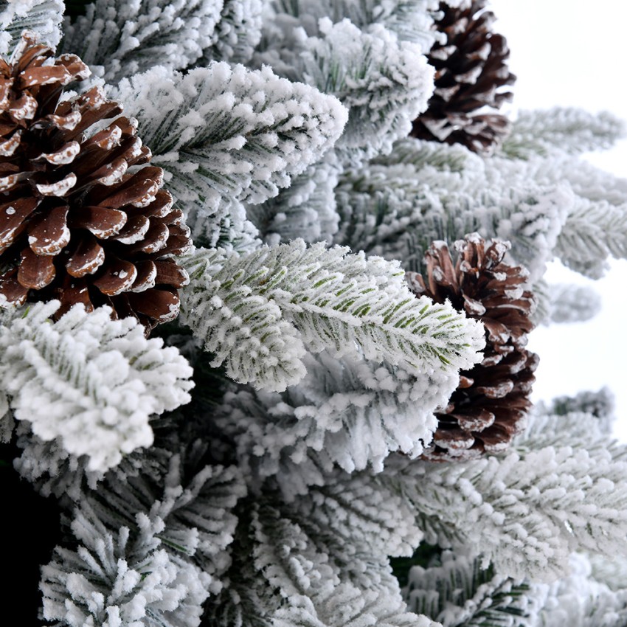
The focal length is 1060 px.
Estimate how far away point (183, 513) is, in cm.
39.3
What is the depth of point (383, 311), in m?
0.316
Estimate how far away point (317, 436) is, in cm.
38.8
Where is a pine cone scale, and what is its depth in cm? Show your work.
Position in the image: (35, 270)
Opposite edges: (21, 252), (47, 285)
Size in the image = √((47 − 21)² + (285 − 252)²) = 42 px
Actual size ≈ 1.2 cm
Depth = focal length × actual size / size in the image = 1060 × 1.2 / 42 = 30.3 cm
